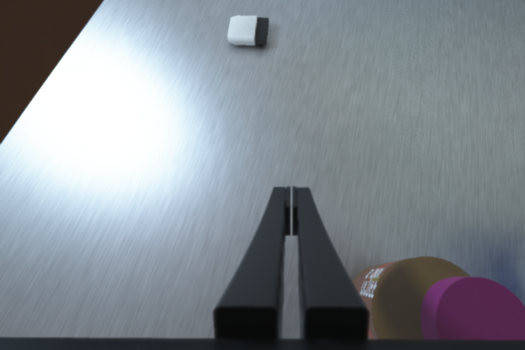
The plug at (x=248, y=30), left or right of the fingertips, and how much?
(A) left: 4.0 centimetres
(B) right: 4.0 centimetres
A
Seen from my wrist camera, is the plug at (x=248, y=30) above or below my line, and how far?
(A) down: 8.6 centimetres
(B) up: 8.6 centimetres
B
Tell me which way, left or right, the TCP should go for the bottle at (x=441, y=305).
(A) left
(B) right
B
In the direction the gripper is pointing, how far off is the plug at (x=248, y=30)?
(A) 18.2 centimetres
(B) 12.1 centimetres
(C) 8.1 centimetres
A
sideways and vertical correction to aim the gripper at the surface at (x=138, y=102)?
(A) left: 13.3 centimetres, down: 2.3 centimetres
(B) right: 13.3 centimetres, down: 2.3 centimetres
(C) left: 13.3 centimetres, up: 2.3 centimetres
(D) right: 13.3 centimetres, up: 2.3 centimetres
C
Which horizontal and vertical shift centers the end effector on the surface at (x=452, y=131)?
(A) left: 13.1 centimetres, up: 0.2 centimetres
(B) right: 13.1 centimetres, up: 0.2 centimetres
B
Is the gap between the fingertips and the surface at (x=362, y=259) smaller than 5 centimetres?
(A) No
(B) Yes
A
